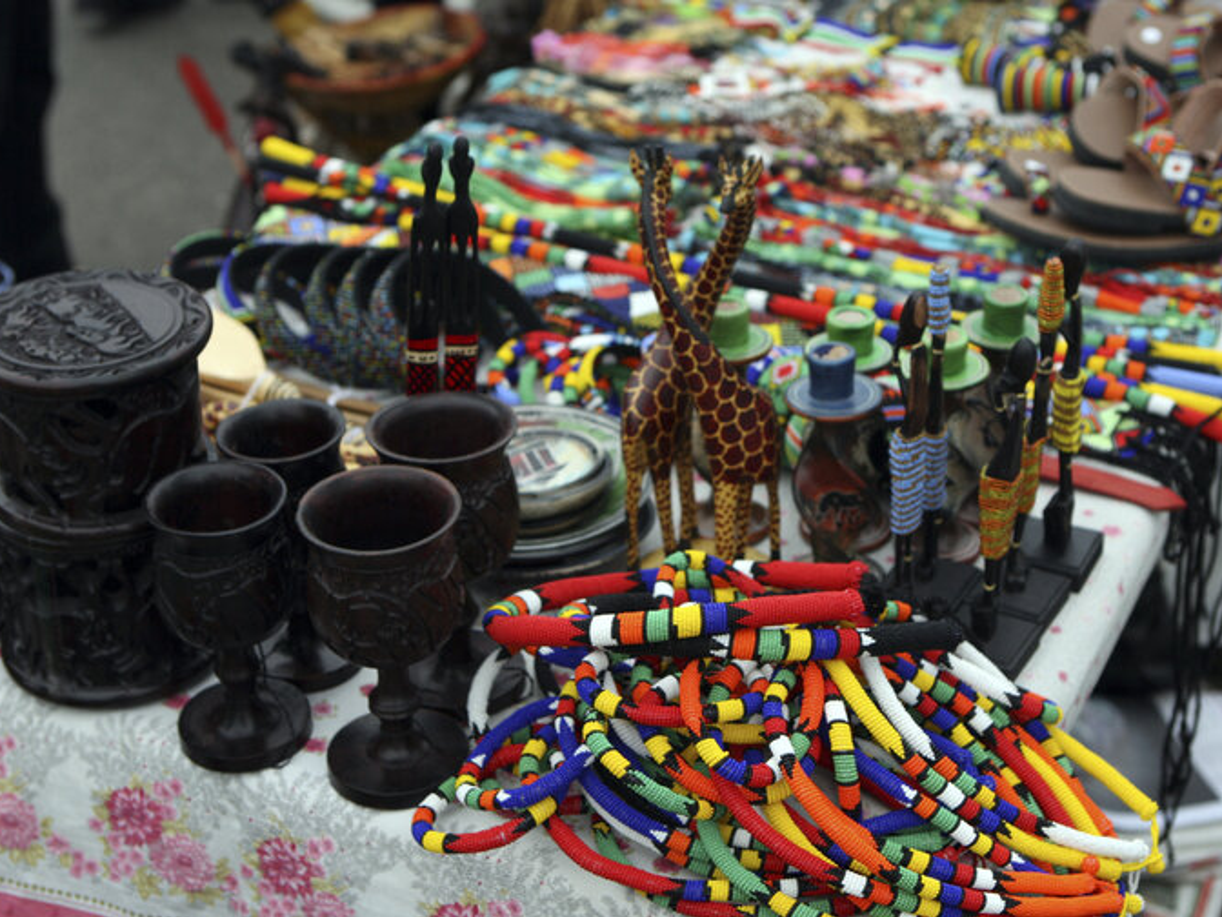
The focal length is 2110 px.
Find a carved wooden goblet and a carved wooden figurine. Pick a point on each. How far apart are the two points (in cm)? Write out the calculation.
Carved wooden goblet: pixel (386, 619), depth ≈ 96.8 cm
Carved wooden figurine: pixel (710, 379), depth ≈ 108.0 cm
Gap across the image ≈ 18.9 cm
Depth gap = 108.0 - 96.8 = 11.2 cm
Distance = √(gap across the image² + depth gap²) = √(18.9² + 11.2²) = 22.0 cm
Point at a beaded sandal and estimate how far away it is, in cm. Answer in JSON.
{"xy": [1141, 244], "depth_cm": 152.7}
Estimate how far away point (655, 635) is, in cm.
100.3
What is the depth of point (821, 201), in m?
1.662
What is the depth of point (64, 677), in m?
1.095
